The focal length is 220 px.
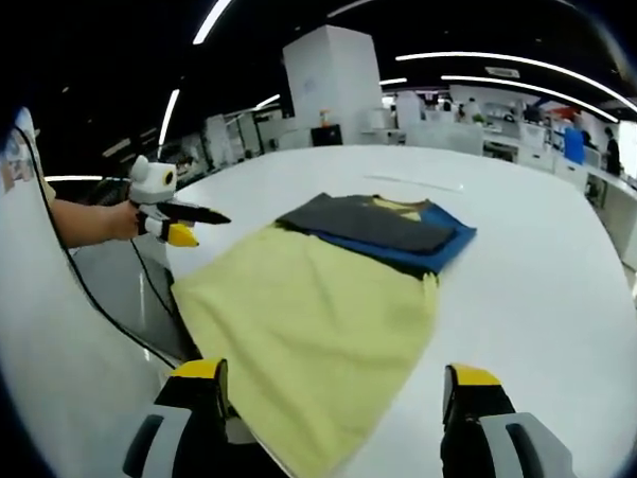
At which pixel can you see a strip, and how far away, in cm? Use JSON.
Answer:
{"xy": [416, 182], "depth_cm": 52.9}

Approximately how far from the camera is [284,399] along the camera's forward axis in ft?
0.470

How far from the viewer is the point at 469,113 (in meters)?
4.145

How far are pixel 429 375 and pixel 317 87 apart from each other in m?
3.467

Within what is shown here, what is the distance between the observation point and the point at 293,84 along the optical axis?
298.8 centimetres

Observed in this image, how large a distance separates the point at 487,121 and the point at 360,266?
5707 mm

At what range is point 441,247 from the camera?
0.853 feet

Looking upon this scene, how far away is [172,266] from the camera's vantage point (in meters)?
0.408

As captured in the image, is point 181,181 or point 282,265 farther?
point 181,181

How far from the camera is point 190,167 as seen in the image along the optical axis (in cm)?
478.6

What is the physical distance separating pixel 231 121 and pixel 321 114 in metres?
3.407

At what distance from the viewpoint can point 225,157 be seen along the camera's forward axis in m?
5.111

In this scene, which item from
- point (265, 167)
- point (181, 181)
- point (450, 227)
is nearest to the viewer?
point (450, 227)

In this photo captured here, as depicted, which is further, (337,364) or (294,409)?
(337,364)

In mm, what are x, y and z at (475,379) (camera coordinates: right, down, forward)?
(67, 59, 64)

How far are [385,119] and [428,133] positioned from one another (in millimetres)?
1707

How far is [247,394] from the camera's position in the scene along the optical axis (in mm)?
149

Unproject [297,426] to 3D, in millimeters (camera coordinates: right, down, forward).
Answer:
(-17, 134, 120)
